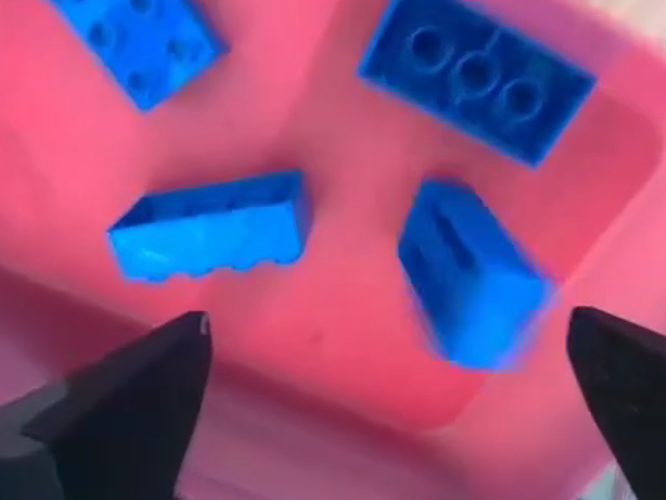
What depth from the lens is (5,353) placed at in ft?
0.646

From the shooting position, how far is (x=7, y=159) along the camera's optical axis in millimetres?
202

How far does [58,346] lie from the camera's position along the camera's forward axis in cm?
21.2

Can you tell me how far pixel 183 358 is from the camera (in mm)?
91

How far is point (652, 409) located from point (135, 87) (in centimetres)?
16.3

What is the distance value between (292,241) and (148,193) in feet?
0.222

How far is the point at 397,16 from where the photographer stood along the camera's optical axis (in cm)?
15.4

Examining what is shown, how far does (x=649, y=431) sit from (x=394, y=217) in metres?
0.138

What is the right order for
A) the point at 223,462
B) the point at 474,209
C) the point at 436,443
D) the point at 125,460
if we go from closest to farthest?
the point at 125,460
the point at 474,209
the point at 223,462
the point at 436,443

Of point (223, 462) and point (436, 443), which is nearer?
point (223, 462)

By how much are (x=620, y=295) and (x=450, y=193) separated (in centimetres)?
9.7

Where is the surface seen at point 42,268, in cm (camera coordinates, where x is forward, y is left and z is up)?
(22.5, 12.6, -0.8)

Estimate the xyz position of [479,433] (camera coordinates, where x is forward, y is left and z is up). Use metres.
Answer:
(0.256, -0.072, -0.090)

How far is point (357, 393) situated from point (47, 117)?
178 millimetres

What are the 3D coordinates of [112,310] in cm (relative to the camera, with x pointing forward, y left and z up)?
(23.4, 9.9, -2.7)

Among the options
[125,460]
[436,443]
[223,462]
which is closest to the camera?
[125,460]

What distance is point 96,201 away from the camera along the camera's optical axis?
210 mm

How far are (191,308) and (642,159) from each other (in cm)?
19.5

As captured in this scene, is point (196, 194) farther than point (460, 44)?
Yes

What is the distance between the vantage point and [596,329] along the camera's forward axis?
92 mm

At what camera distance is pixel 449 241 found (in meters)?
0.164

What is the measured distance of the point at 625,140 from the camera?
0.193m

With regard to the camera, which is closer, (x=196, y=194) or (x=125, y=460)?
(x=125, y=460)
